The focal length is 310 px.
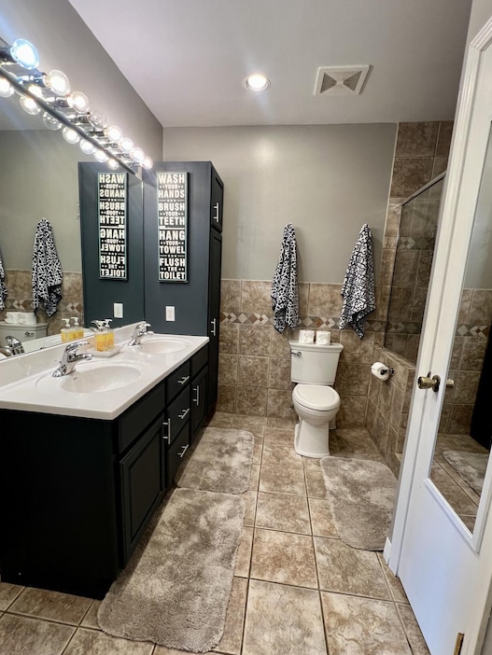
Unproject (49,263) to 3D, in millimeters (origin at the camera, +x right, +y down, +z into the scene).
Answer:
(-1003, -321, 1574)

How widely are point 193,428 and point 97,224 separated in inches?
60.3

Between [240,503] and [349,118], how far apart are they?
9.71ft

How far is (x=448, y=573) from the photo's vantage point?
104 cm

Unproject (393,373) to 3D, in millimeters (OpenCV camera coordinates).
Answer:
(1145, 371, 2466)

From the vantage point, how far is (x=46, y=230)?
1565 mm

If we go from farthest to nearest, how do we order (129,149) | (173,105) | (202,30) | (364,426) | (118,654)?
1. (364,426)
2. (173,105)
3. (129,149)
4. (202,30)
5. (118,654)

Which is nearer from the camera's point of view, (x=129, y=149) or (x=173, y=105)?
(x=129, y=149)

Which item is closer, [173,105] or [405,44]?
[405,44]

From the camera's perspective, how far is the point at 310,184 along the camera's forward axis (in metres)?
2.79

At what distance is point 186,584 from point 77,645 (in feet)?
1.43

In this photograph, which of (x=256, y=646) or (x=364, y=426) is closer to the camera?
(x=256, y=646)

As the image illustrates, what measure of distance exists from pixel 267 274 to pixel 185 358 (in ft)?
4.40

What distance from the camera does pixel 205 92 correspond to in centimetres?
230

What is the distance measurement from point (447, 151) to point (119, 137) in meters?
2.51

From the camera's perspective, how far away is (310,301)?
2896 mm

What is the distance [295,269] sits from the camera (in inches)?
110

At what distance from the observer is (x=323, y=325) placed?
2.90 metres

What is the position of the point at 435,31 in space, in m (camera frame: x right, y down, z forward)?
(0.97, -1.51, 1.75)

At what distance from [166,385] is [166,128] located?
2.37 metres

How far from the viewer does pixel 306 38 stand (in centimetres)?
180

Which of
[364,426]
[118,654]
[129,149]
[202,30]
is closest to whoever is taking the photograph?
[118,654]

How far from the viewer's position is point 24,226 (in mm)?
1430
